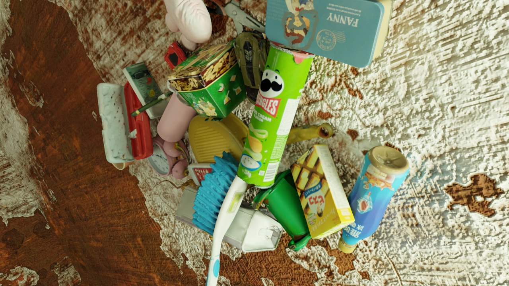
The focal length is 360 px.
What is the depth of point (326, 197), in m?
0.606
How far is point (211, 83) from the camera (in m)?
0.618
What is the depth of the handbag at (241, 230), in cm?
80.3
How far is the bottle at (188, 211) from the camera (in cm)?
93.0
